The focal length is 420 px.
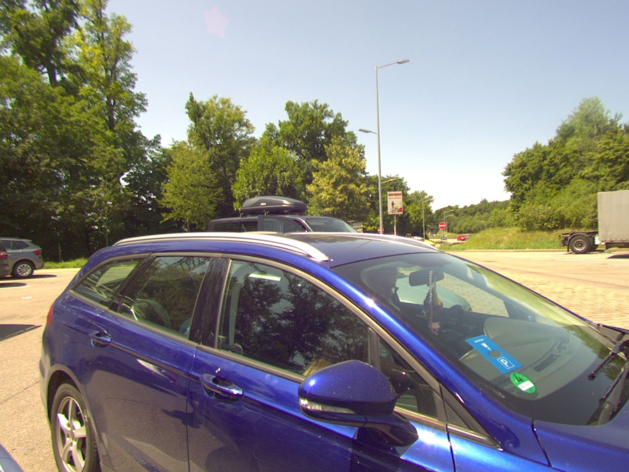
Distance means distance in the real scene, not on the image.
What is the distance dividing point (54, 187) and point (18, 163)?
8.72ft

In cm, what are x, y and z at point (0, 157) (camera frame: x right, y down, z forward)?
(-1708, -413, 2286)

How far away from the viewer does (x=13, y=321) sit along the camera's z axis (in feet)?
25.4

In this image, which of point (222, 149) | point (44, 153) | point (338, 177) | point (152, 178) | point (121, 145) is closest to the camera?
point (338, 177)

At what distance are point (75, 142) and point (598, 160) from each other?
139 feet

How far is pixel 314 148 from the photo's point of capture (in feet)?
236

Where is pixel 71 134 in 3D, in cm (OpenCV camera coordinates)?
(-1658, -670, 2867)

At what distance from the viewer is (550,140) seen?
161 feet

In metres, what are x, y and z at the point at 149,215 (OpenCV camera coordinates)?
(-14.82, -1.77, 37.67)

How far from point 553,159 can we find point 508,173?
210 inches

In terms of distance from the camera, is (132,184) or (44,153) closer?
(44,153)

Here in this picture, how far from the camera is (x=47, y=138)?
28.0m

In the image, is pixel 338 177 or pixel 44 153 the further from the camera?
pixel 44 153

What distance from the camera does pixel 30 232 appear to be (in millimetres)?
26879

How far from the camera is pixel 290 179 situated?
35063 mm

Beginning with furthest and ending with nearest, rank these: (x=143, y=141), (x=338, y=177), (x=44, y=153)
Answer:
(x=143, y=141) > (x=44, y=153) > (x=338, y=177)

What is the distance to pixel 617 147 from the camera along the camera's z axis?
118 ft

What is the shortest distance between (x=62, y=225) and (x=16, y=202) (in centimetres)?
519

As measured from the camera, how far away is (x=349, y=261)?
2.50 metres

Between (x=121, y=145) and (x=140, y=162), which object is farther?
(x=140, y=162)

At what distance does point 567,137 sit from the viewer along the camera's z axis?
48591 millimetres

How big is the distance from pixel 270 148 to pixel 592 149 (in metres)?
34.6

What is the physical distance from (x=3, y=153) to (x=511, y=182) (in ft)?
154
